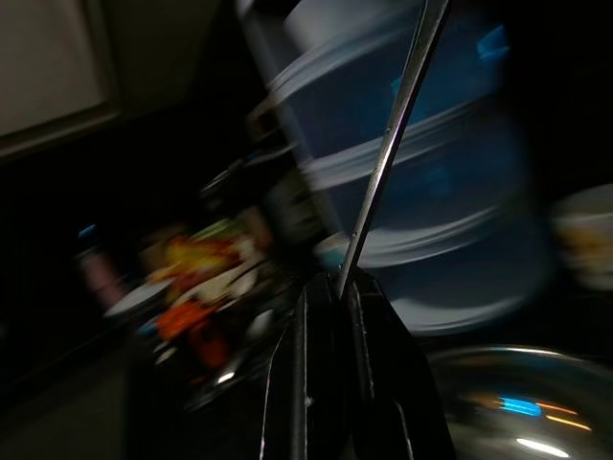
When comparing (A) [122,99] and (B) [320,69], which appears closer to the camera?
(B) [320,69]

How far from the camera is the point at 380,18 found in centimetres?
34.5

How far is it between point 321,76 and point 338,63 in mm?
22

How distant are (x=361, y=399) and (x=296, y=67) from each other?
0.38m

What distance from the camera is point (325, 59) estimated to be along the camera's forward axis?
377mm

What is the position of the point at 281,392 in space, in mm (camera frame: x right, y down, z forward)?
(-4, 30, 69)

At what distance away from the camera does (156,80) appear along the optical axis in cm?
85.6

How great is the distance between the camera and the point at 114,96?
855 mm

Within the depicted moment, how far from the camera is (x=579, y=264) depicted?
0.42 m

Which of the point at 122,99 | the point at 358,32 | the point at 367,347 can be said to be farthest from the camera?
the point at 122,99

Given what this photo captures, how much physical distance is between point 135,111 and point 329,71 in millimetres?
680

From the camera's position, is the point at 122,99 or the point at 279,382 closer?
the point at 279,382

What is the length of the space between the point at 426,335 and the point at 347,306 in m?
0.40

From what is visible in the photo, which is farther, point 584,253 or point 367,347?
point 584,253

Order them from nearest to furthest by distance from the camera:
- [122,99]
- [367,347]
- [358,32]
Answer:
[367,347] < [358,32] < [122,99]

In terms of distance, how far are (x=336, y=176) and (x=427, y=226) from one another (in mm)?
115

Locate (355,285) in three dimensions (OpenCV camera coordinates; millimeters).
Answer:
(11, 13, 85)

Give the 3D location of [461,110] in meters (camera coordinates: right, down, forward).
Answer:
(0.152, -0.112, 0.376)

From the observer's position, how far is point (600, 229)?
39.8 cm

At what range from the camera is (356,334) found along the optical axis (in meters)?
0.07

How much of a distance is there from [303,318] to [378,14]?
13.48 inches

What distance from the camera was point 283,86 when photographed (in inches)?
16.03

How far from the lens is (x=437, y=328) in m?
0.42
